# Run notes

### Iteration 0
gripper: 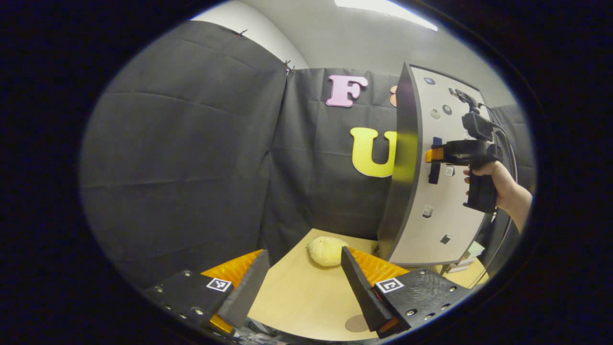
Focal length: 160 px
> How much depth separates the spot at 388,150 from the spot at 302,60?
108.2 centimetres
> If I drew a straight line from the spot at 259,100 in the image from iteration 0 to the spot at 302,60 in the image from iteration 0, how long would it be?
197.3 centimetres
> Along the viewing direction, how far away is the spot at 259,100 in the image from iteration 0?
83.5 centimetres

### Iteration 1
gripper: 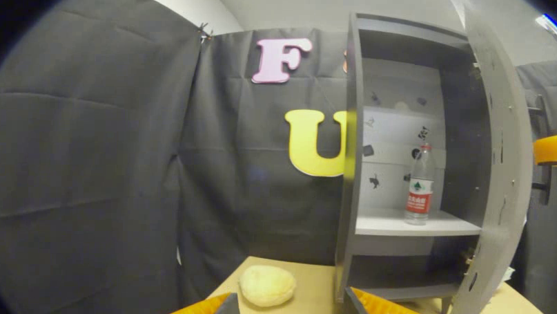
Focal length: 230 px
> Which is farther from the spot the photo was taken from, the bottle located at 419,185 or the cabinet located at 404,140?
The cabinet
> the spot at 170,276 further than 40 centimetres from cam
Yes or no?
Yes

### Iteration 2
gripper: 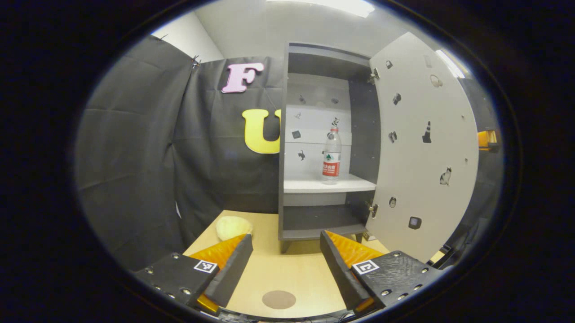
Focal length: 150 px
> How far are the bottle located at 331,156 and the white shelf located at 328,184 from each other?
11.6 centimetres
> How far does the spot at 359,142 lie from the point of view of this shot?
63.1 centimetres

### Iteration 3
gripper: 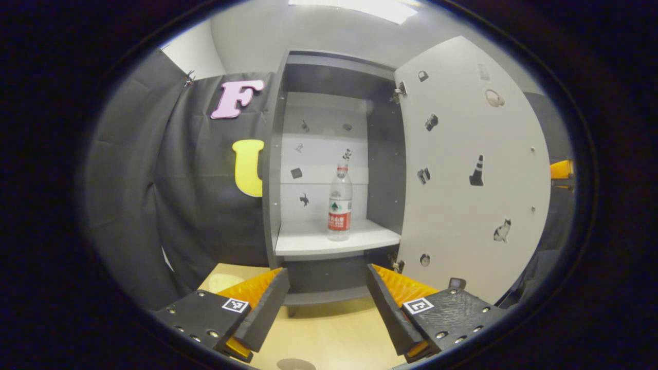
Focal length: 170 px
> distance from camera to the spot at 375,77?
41.5 centimetres
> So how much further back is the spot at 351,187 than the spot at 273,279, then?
33.8 centimetres

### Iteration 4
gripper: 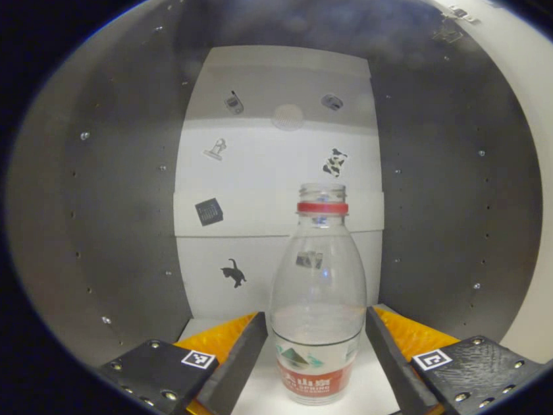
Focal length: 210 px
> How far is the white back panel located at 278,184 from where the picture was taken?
33.4 centimetres
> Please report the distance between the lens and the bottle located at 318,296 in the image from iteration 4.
10.6 centimetres

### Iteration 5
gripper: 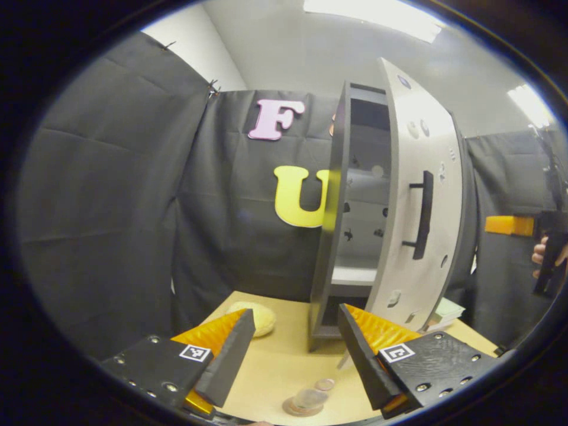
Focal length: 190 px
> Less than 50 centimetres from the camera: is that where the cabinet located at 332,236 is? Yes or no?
Yes
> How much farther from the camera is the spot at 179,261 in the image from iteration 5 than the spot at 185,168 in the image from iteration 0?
40.7 centimetres
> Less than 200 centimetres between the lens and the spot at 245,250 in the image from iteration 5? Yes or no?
Yes
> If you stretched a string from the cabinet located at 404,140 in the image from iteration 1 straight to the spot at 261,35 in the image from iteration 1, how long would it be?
99.4 centimetres
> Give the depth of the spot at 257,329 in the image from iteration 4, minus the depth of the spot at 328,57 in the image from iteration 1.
-89.7 centimetres
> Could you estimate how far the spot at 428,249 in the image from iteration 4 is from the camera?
22.3 centimetres
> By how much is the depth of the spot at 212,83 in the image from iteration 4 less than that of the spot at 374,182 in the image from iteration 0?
47.9 centimetres
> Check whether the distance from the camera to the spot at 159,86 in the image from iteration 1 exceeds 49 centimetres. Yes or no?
Yes
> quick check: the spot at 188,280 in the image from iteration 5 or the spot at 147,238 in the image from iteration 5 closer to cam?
The spot at 147,238 in the image from iteration 5
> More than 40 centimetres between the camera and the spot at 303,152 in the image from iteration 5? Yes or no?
Yes
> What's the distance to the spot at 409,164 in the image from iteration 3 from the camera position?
41.3 centimetres
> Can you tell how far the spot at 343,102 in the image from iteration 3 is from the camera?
66.6 centimetres
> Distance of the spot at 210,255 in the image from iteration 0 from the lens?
58.8 centimetres
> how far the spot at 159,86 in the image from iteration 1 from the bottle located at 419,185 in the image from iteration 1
108.7 centimetres
